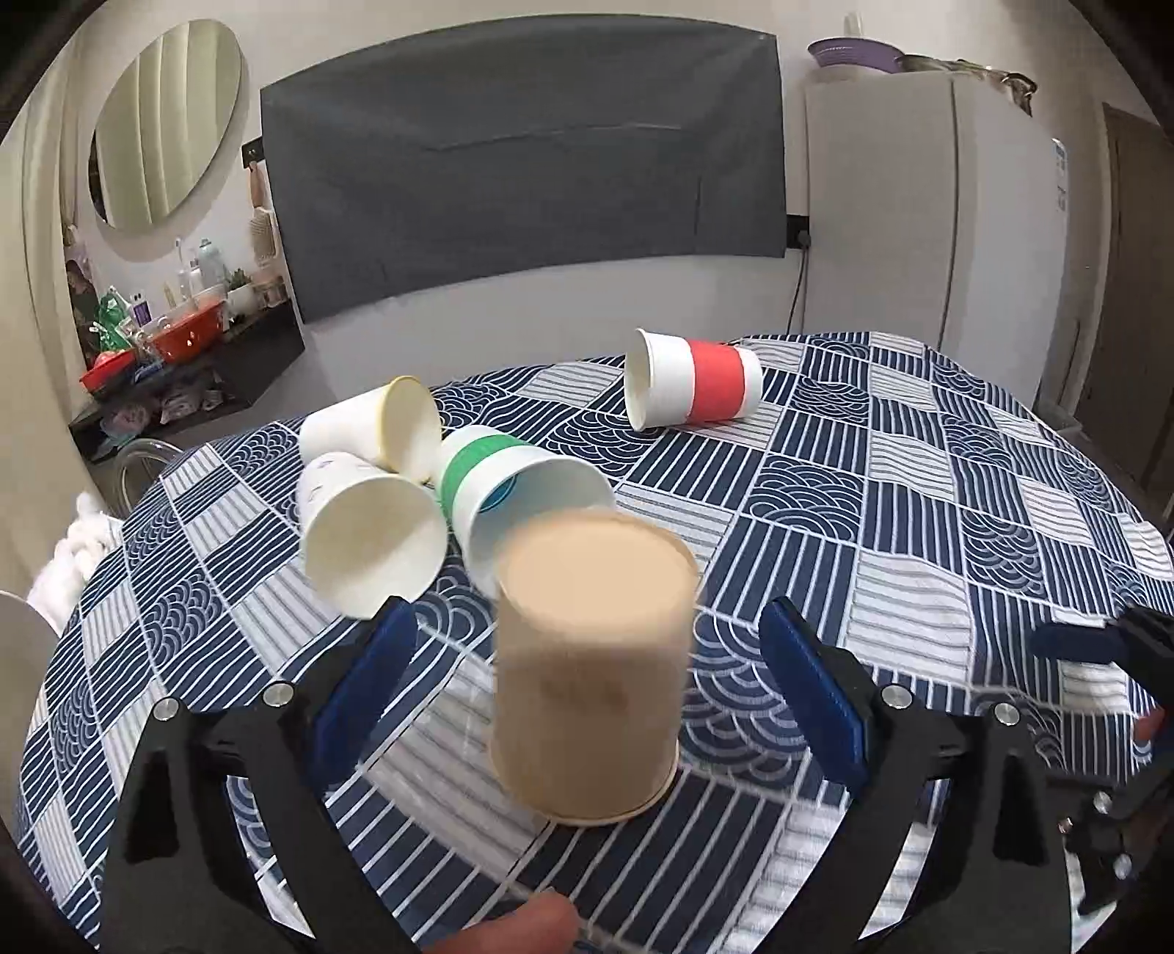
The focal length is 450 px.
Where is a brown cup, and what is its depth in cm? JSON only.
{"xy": [596, 597], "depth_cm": 10.4}
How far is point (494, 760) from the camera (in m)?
0.139
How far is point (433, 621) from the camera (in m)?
0.203
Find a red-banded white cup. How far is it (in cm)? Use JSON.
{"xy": [674, 379], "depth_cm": 28.6}
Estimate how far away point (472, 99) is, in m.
0.641
